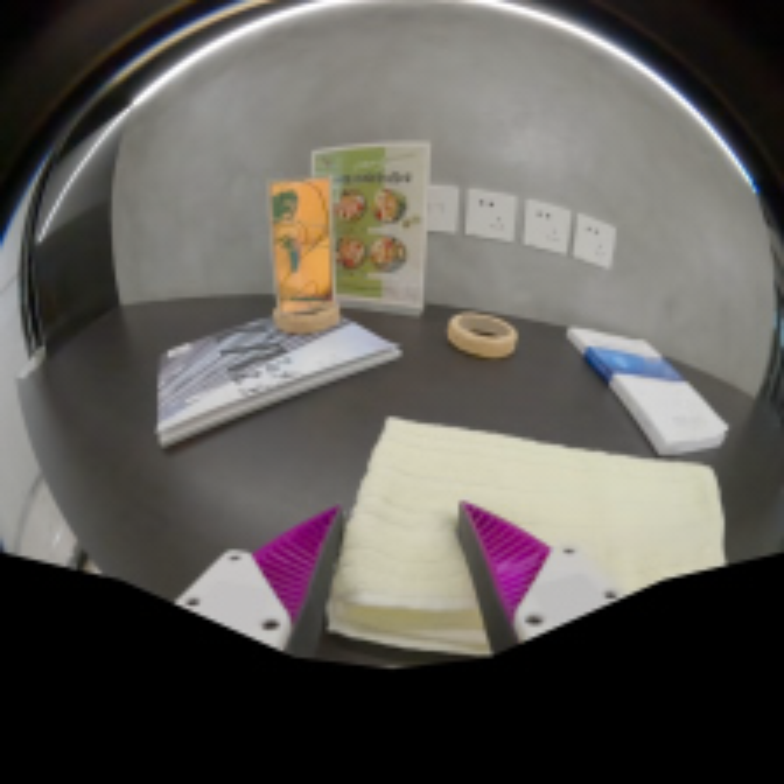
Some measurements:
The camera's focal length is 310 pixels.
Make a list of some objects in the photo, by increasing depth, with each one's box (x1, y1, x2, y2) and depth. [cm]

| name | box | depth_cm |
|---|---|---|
| pale yellow towel | [329, 420, 724, 654] | 14.0 |
| magazine | [158, 318, 402, 444] | 31.8 |
| white wall socket | [574, 214, 616, 270] | 42.2 |
| white wall socket | [525, 200, 570, 256] | 43.2 |
| tape roll | [273, 304, 340, 332] | 43.4 |
| tape roll | [448, 312, 518, 360] | 44.8 |
| white wall socket | [466, 189, 518, 242] | 45.2 |
| white wall socket | [427, 186, 458, 234] | 45.6 |

